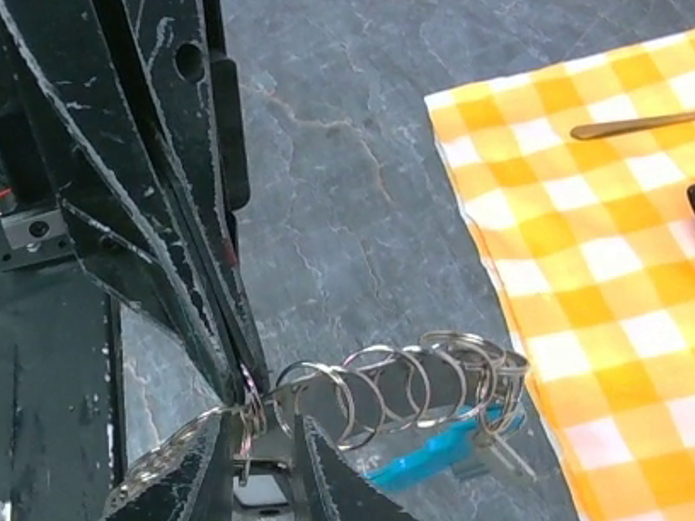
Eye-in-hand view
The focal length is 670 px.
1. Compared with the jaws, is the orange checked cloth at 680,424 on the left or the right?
Should be right.
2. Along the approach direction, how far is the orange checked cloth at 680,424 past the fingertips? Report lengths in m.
0.098 m or so.
